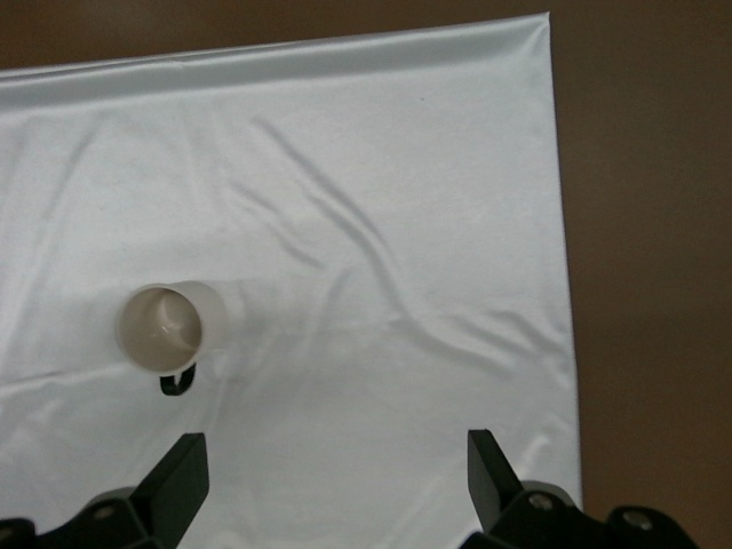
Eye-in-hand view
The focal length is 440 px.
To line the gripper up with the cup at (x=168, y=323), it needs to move 8.8 in left.
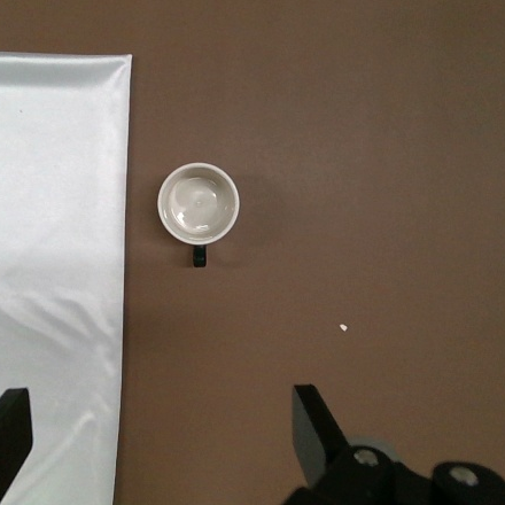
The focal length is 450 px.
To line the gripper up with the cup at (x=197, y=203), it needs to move 0.9 in right.
